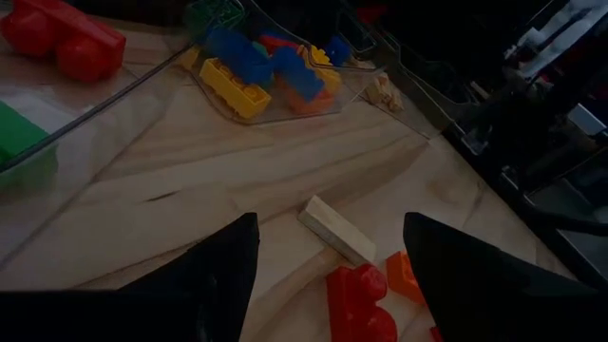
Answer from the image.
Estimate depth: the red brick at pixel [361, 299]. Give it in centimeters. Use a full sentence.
The distance between the lens and the red brick at pixel [361, 299] is 22.6 cm.
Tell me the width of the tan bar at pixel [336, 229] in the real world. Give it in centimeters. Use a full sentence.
In reality, the tan bar at pixel [336, 229] is 2.9 cm wide.
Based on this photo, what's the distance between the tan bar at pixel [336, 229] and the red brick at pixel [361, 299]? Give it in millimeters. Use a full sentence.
The vector from the tan bar at pixel [336, 229] to the red brick at pixel [361, 299] has a length of 69 mm.
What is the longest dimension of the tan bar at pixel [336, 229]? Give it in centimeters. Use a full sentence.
The physical length of the tan bar at pixel [336, 229] comes to roughly 8.1 cm.
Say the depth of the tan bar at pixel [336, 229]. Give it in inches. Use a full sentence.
The tan bar at pixel [336, 229] has a depth from the camera of 11.0 in.
